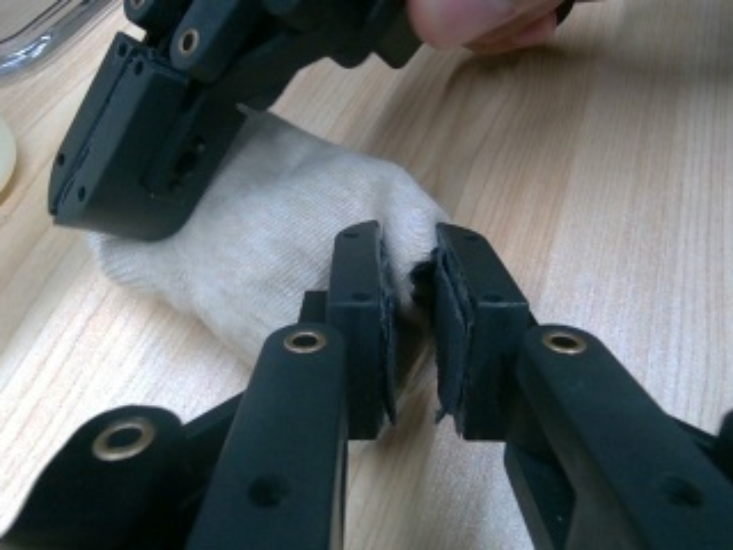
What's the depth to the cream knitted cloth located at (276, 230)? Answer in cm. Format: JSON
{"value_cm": 10.0}
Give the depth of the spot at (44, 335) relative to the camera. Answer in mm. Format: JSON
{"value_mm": 128}
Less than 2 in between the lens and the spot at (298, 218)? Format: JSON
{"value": false}
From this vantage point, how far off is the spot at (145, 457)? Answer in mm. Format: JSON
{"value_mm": 55}
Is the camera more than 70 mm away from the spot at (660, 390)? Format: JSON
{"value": true}
